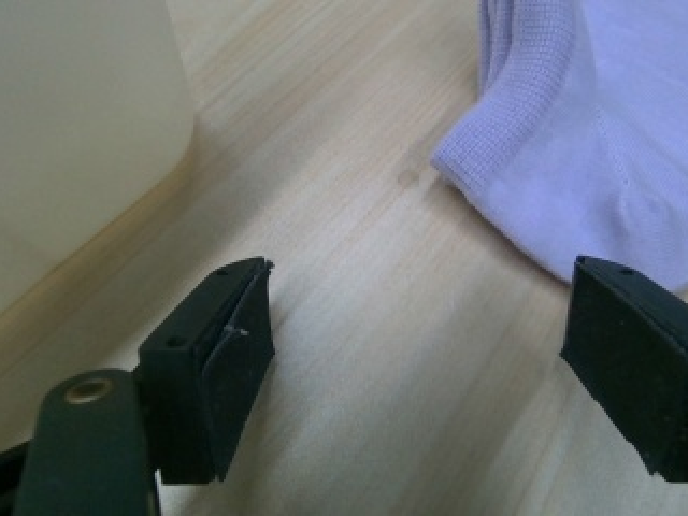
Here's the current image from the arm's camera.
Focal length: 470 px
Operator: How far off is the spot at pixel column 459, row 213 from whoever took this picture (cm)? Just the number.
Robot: 12.5
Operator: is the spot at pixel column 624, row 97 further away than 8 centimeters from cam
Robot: Yes
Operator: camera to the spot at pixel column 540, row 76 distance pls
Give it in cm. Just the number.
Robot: 11.9
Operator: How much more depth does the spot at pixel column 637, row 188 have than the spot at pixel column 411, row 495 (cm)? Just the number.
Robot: 2.4
